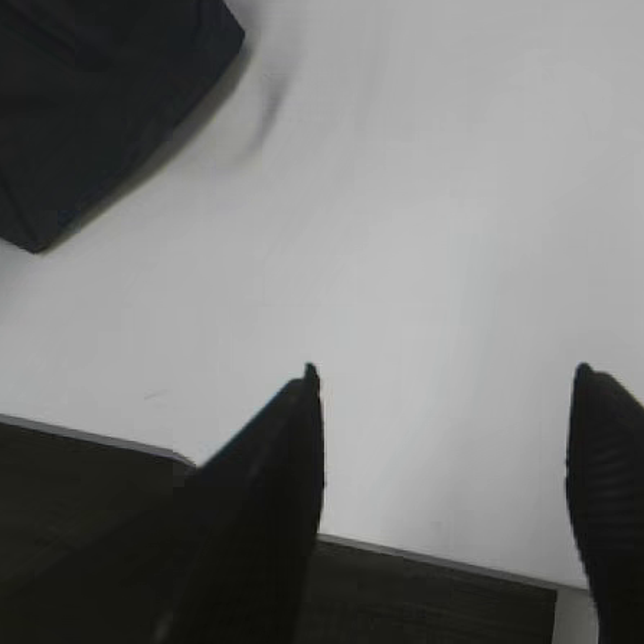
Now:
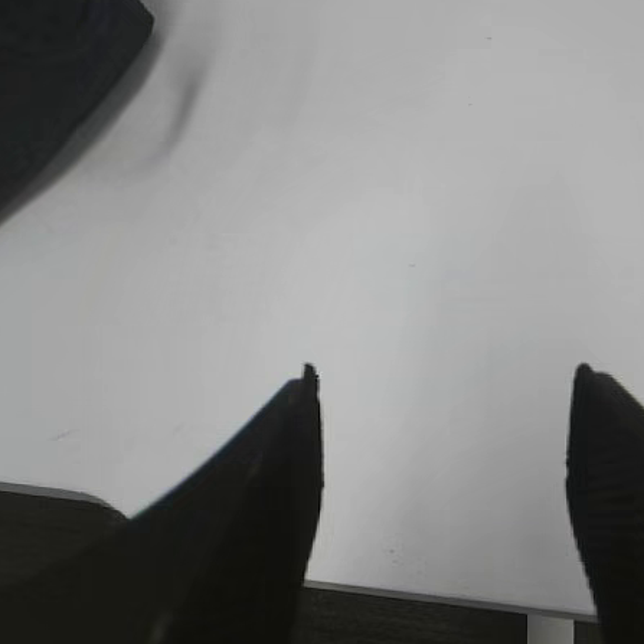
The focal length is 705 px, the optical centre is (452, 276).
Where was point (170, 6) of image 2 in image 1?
[261, 20]
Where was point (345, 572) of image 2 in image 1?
[395, 538]
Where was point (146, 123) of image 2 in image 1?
[235, 125]
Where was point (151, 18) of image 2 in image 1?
[243, 31]
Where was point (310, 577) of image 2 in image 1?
[360, 539]
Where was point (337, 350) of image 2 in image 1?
[396, 341]
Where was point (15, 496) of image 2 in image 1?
[111, 449]
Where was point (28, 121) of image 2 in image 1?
[136, 121]
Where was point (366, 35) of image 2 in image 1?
[436, 51]
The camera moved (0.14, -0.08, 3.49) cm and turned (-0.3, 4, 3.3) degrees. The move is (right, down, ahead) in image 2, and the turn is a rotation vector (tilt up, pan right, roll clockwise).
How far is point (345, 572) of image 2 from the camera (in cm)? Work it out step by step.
In image 1: (395, 538)
Lens distortion: small
Corrected for the turn = (395, 538) rotated by (0.3, -4, -3.3) degrees = (361, 540)
Shift in y = 540 - 572 = -32 px
Pixels from centre = 540 - 276 = 264 px
Depth = (focal length * move down - pixels from centre * move ahead) / shift = (705 * (-0.08) - 264 * 3.49) / (-32) = (-56.4 - 921.36) / (-32) = -977.76 / (-32) = 30.6 cm
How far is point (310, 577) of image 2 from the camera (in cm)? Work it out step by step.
In image 1: (360, 539)
Lens distortion: small
Corrected for the turn = (360, 539) rotated by (0.3, -4, -3.3) degrees = (325, 544)
Shift in y = 544 - 577 = -33 px
Pixels from centre = 544 - 276 = 268 px
Depth = (focal length * move down - pixels from centre * move ahead) / shift = (705 * (-0.08) - 268 * 3.49) / (-33) = (-56.4 - 935.32) / (-33) = -991.72 / (-33) = 30.1 cm
